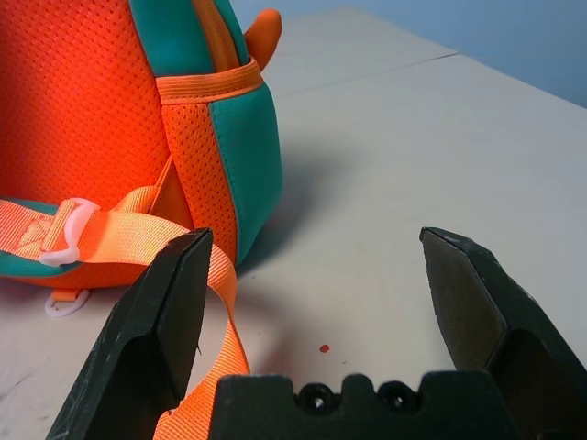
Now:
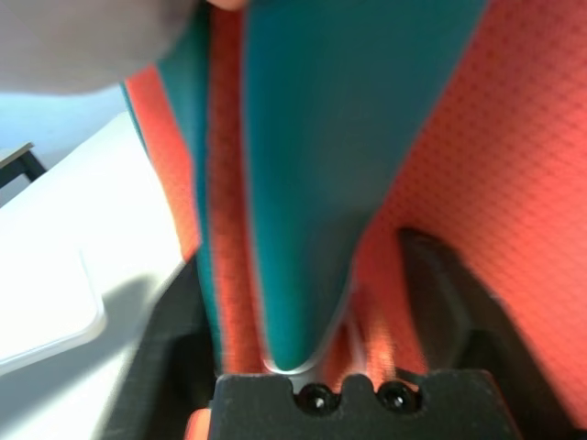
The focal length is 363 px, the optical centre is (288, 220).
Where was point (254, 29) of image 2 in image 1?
out of view
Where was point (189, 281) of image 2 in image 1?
on the gripper
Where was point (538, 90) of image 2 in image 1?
out of view
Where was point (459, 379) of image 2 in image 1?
on the gripper
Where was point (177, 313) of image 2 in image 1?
on the gripper
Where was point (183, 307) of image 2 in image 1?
on the gripper
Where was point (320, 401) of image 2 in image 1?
on the gripper
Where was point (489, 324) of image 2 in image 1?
on the gripper
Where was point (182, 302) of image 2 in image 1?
on the gripper
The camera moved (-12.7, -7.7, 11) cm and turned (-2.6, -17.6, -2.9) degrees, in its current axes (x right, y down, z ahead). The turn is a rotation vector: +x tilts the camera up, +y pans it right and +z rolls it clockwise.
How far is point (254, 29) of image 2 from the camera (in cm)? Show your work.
Match in image 1: out of view, so can't triangulate
Depth by eye ≈ 6.1 cm
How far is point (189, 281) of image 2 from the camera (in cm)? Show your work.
Match in image 1: it moves with the camera, so can't triangulate
Depth by eye ≈ 8.8 cm
